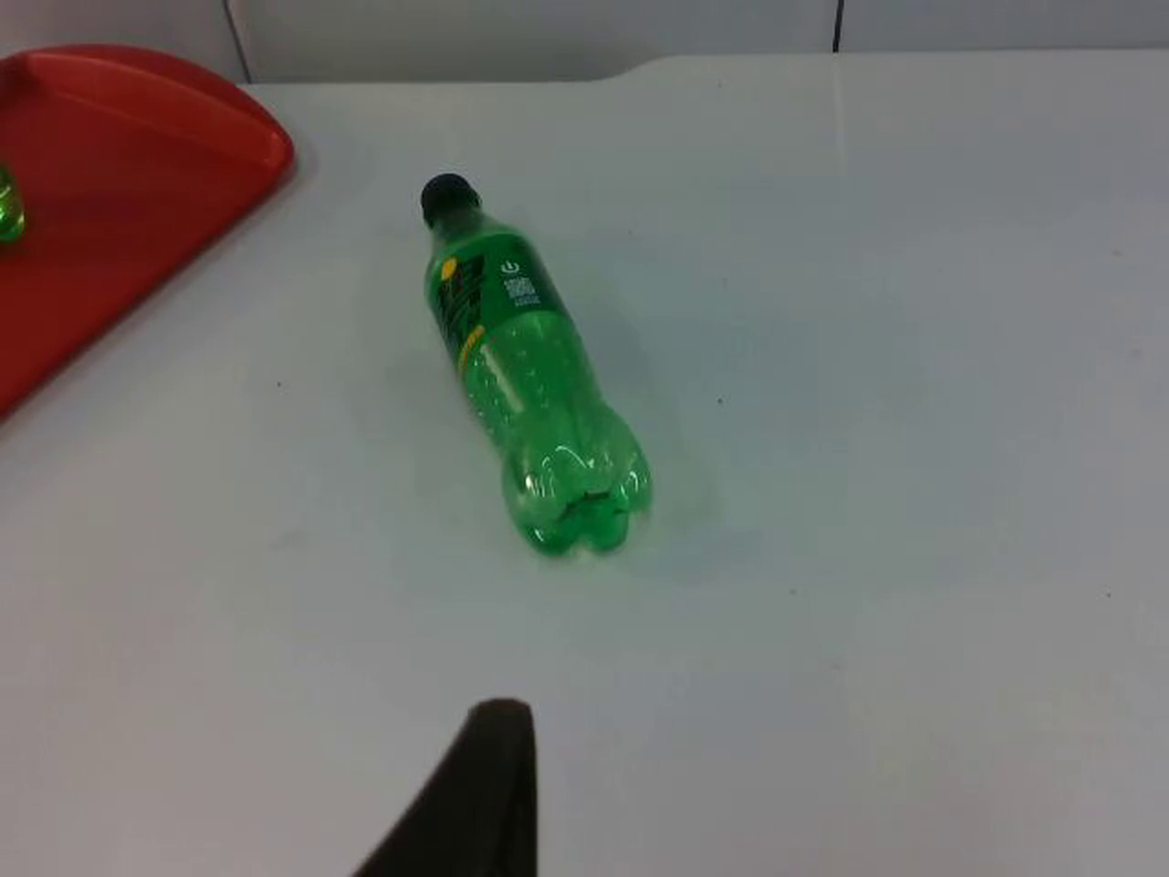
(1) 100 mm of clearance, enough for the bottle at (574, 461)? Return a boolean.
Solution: True
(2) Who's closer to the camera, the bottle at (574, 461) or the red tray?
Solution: bottle
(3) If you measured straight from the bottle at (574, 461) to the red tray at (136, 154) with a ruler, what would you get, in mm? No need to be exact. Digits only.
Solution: 399
